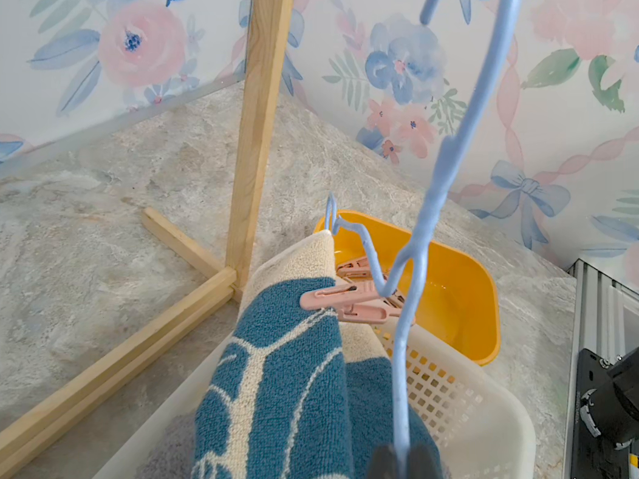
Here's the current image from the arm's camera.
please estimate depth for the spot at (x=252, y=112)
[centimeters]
33.9

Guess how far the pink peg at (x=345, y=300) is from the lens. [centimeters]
26.3

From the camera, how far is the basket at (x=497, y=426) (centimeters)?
35.6

